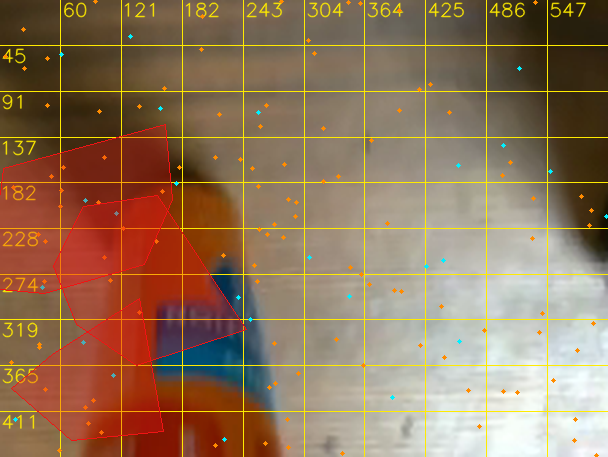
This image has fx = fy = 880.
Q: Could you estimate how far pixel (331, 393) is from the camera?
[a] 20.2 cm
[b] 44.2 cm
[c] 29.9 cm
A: [a] 20.2 cm
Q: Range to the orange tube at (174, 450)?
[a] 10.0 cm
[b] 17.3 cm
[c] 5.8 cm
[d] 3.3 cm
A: [a] 10.0 cm
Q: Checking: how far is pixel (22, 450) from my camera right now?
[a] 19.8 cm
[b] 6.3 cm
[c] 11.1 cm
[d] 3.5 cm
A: [a] 19.8 cm
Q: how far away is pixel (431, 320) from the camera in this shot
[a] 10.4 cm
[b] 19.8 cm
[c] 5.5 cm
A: [b] 19.8 cm
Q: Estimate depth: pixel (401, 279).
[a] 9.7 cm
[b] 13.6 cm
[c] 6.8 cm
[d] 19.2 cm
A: [d] 19.2 cm
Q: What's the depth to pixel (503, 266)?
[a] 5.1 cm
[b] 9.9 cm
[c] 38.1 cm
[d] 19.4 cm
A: [d] 19.4 cm
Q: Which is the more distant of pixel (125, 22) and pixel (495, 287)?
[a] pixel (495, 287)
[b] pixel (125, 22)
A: [a] pixel (495, 287)
